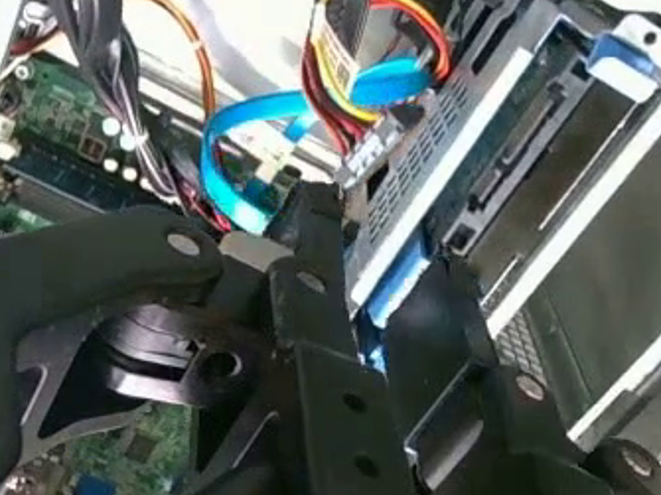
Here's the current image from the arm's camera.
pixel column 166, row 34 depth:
14 inches
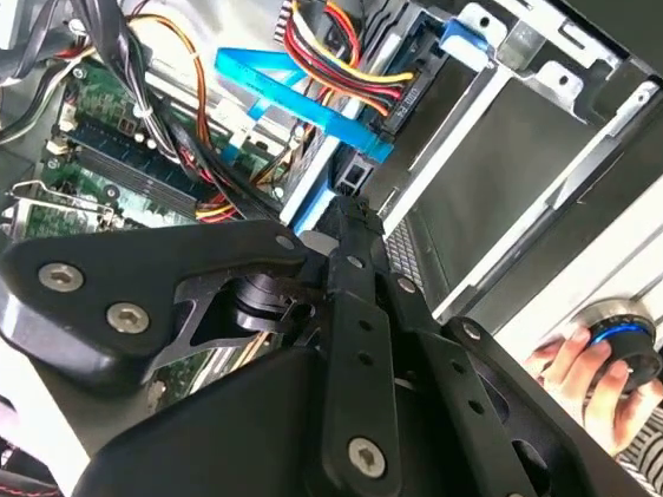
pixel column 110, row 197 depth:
14 inches
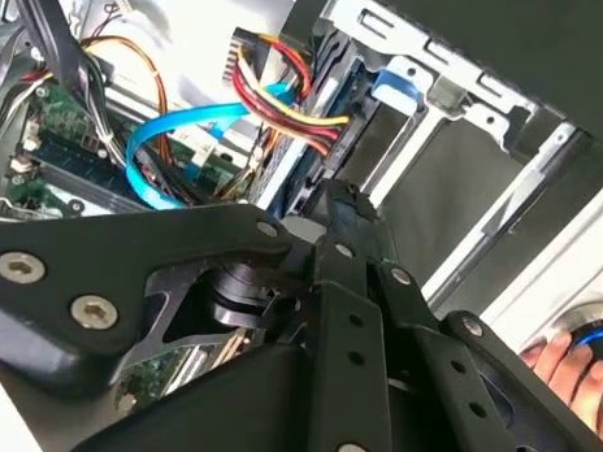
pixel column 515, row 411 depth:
4 inches
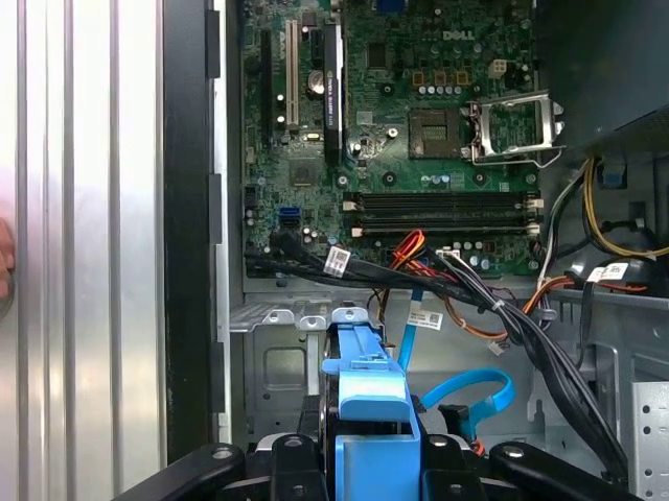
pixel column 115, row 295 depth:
14 inches
